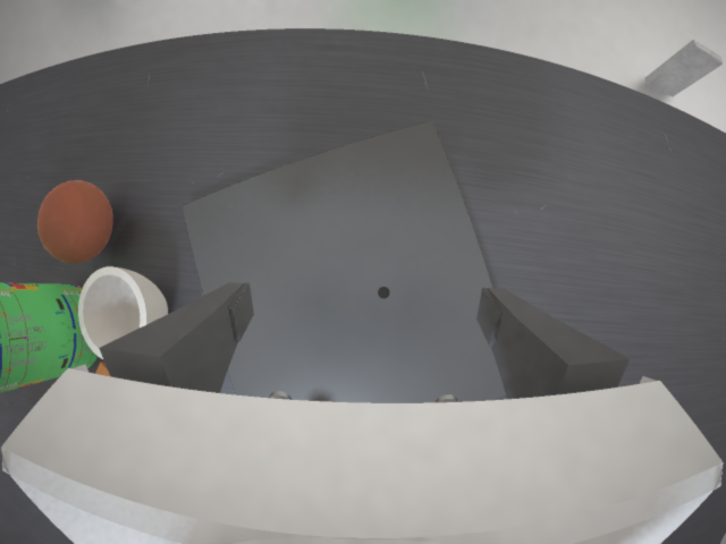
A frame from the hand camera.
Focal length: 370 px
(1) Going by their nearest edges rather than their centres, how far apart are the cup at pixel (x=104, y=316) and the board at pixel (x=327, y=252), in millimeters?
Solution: approximately 28 mm
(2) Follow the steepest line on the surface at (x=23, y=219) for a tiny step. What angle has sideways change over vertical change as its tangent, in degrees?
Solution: approximately 90°
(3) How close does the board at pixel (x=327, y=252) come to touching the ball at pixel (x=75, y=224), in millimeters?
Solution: approximately 54 mm
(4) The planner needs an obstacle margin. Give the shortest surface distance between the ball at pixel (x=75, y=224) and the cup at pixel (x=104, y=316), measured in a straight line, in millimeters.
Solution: approximately 20 mm
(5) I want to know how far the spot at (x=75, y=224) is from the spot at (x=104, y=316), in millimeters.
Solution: approximately 63 mm
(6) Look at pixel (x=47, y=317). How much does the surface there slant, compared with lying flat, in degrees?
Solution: approximately 90°
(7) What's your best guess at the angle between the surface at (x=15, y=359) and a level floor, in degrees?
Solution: approximately 90°
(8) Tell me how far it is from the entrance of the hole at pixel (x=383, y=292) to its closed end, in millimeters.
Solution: approximately 9 mm
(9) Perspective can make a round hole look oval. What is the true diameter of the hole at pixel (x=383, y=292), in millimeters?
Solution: approximately 7 mm
